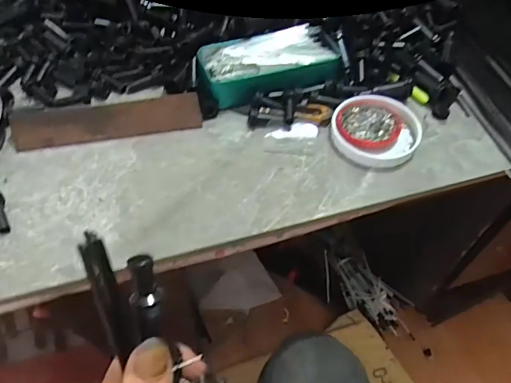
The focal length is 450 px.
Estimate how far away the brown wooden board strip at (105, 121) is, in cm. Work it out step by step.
Opposite edges: (10, 131), (199, 108)
Actual size ≈ 19.1 cm
Size in the image = √((199 - 10)² + (131 - 108)²) = 190 px
Depth = focal length × actual size / size in the image = 450 × 19.1 / 190 = 45.2 cm
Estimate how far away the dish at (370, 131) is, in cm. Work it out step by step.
Opposite edges: (329, 131), (422, 131)
Actual size ≈ 9.6 cm
Size in the image = 422 - 329 = 93 px
Depth = focal length × actual size / size in the image = 450 × 9.6 / 93 = 46.5 cm
